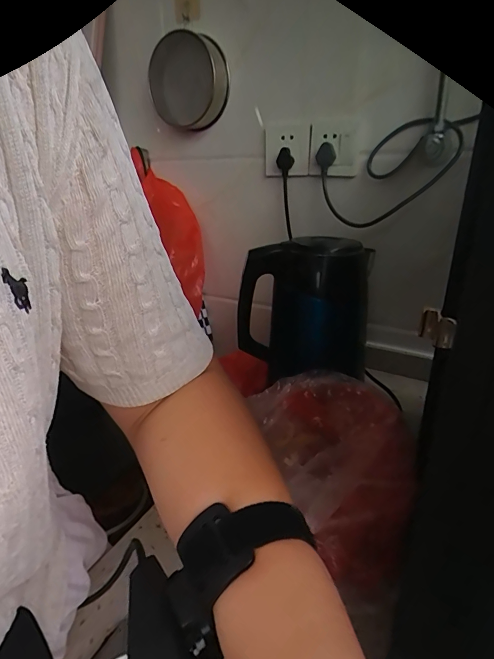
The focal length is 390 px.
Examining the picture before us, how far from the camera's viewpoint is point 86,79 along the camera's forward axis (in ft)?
0.597

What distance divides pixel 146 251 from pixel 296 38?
0.597 m

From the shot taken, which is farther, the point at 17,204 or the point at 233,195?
the point at 233,195

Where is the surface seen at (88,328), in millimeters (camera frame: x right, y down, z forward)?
(-86, 0, 214)

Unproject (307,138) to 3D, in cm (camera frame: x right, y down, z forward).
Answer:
(10.3, -32.8, 67.1)

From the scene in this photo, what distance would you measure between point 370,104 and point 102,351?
27.49 inches

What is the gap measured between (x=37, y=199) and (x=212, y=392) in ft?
0.484

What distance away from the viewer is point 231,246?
2.592ft

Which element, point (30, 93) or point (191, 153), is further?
point (191, 153)

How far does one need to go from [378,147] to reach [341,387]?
1.357ft

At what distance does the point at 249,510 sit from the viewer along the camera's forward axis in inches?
7.62

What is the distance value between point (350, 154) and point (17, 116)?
0.565 meters

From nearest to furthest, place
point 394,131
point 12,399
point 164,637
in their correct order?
point 12,399, point 164,637, point 394,131

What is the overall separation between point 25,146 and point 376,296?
0.671 meters

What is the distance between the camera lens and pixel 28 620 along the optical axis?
0.835 feet

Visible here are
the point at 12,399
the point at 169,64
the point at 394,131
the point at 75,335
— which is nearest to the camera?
the point at 12,399

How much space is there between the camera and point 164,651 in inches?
6.88

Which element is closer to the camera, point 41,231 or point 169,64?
point 41,231

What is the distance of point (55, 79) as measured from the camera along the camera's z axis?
17.1 centimetres

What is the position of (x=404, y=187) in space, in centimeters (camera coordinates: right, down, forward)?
(24.1, -21.7, 59.9)

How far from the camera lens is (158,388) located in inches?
9.74

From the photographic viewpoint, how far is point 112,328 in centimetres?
21.7

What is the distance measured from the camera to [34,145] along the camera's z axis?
16.4 centimetres
